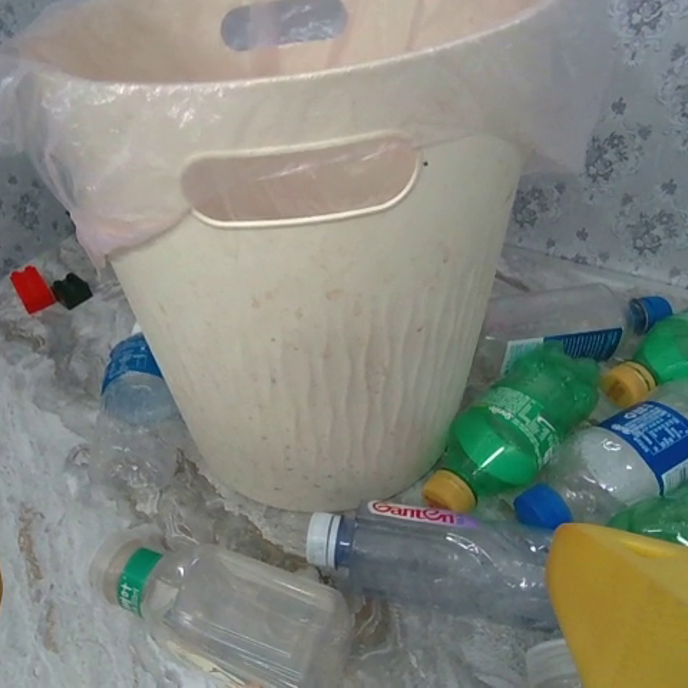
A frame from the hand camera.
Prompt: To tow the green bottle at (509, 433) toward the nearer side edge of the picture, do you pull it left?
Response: no

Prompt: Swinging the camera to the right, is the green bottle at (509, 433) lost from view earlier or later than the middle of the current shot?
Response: later

